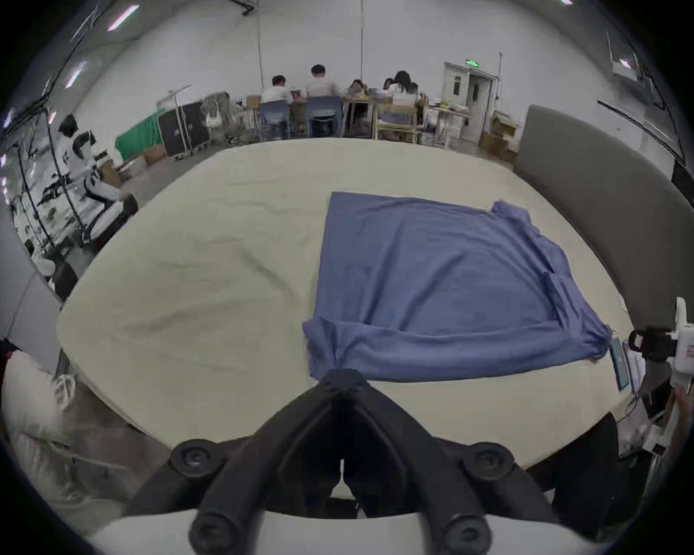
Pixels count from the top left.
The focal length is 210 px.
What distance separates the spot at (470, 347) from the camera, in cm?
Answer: 25.5
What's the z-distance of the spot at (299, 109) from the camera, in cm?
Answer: 260.1
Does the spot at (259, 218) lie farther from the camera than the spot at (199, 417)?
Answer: yes
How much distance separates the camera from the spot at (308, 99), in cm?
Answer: 209.1
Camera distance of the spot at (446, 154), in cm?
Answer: 100.7
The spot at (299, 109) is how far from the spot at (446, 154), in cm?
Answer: 281.3
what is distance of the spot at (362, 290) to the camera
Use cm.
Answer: 33.0
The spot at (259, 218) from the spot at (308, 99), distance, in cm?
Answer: 270.6
